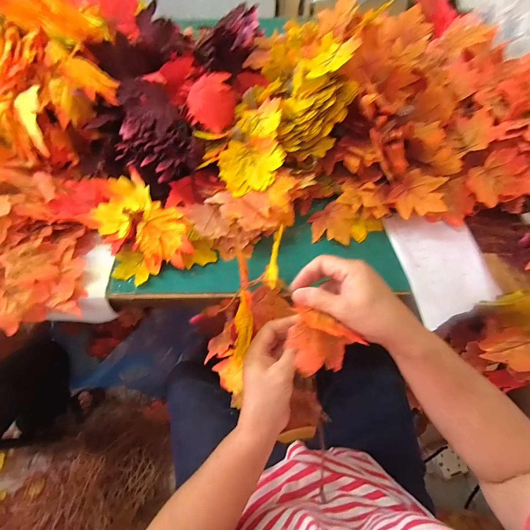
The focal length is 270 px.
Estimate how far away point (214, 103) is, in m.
0.427
